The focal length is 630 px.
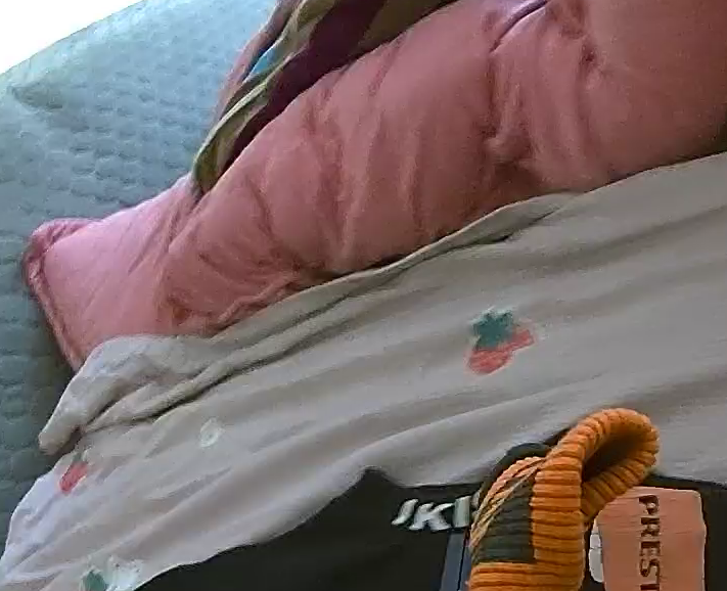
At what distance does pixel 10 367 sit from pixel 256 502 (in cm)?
61.7

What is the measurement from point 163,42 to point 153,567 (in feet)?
3.81

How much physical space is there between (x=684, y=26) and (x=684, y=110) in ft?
0.21

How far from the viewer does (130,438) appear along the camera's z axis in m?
0.70

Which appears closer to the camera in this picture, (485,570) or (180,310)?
(485,570)

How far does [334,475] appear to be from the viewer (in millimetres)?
413

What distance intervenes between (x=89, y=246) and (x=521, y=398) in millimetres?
778

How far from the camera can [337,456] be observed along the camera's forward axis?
43.3cm

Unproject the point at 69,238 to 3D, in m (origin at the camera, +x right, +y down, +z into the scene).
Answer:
(-0.485, -0.107, 0.949)

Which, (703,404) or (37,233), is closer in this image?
(703,404)

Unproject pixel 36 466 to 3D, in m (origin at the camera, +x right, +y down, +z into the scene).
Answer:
(-0.503, 0.225, 0.829)

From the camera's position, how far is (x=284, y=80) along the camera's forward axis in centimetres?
64.3

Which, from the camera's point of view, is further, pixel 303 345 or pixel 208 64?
pixel 208 64

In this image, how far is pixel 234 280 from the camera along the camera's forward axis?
24.98 inches

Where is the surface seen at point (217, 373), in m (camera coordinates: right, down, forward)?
(-0.158, 0.079, 0.661)

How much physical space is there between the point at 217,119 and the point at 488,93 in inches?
15.66

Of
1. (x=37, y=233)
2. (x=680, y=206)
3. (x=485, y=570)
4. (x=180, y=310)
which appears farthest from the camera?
(x=37, y=233)

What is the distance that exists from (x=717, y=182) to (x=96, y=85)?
44.81 inches

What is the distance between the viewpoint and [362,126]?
546 millimetres

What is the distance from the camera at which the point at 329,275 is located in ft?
2.01

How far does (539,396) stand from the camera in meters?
0.35

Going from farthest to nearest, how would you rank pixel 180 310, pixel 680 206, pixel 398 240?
pixel 180 310
pixel 398 240
pixel 680 206

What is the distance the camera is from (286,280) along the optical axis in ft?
2.02
